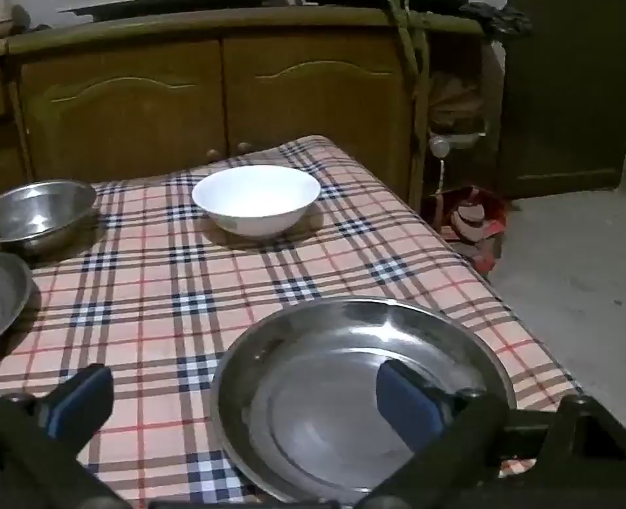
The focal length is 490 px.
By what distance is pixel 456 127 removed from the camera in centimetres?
112.2

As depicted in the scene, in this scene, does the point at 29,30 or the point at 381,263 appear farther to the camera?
the point at 29,30

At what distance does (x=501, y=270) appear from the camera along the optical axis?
4.471 ft

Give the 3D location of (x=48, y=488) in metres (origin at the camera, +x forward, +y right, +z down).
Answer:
(0.054, -0.035, 0.033)

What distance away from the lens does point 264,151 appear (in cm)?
84.2

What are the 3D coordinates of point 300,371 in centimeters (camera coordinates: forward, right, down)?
(37.0, -0.9, 9.0)

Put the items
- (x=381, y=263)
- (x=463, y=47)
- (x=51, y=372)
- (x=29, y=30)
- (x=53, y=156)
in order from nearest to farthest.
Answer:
(x=51, y=372), (x=381, y=263), (x=53, y=156), (x=29, y=30), (x=463, y=47)

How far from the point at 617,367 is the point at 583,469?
119.8cm

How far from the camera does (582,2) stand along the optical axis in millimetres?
1464

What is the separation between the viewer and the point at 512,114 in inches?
62.75

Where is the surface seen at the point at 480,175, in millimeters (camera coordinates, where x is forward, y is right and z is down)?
(1619, 588, -268)

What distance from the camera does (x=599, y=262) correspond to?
1409 mm

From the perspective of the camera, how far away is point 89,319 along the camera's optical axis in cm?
42.1

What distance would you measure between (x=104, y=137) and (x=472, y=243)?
0.941m

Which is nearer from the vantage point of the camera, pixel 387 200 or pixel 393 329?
pixel 393 329

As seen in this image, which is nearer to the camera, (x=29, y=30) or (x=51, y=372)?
(x=51, y=372)

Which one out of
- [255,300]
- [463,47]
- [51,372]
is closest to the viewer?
[51,372]

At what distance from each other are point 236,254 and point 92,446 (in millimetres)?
284

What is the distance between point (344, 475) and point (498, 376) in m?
0.135

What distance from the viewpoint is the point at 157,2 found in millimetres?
813

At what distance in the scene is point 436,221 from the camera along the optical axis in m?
1.241

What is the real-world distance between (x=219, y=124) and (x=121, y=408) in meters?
0.626

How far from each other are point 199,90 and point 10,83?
348mm
